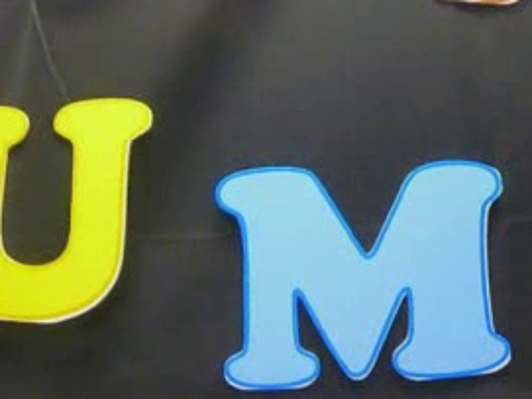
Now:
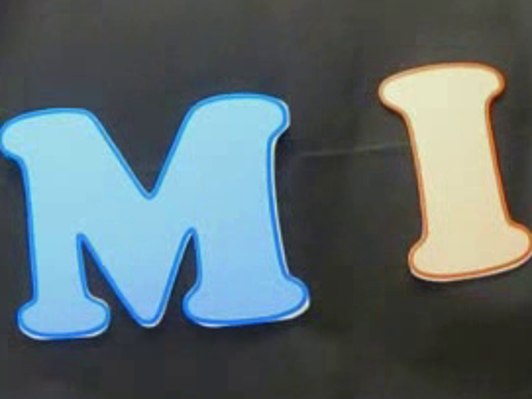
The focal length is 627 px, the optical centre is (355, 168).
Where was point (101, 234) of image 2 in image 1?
[317, 290]
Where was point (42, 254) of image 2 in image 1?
[255, 307]
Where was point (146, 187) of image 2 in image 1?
[365, 247]
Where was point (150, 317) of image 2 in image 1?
[359, 370]
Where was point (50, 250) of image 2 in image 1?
[264, 304]
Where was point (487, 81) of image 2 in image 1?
out of view
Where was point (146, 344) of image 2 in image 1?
[352, 396]
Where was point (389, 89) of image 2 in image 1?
out of view
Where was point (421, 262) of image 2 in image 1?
out of view
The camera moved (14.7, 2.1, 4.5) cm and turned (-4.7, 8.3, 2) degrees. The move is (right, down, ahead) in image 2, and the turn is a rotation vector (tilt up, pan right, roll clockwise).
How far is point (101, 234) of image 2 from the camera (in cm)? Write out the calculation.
In image 1: (317, 290)
Lens distortion: too large to triangulate
Depth ≈ 66.8 cm
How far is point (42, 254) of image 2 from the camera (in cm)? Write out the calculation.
In image 1: (255, 307)
Lens distortion: too large to triangulate
Depth ≈ 64.6 cm
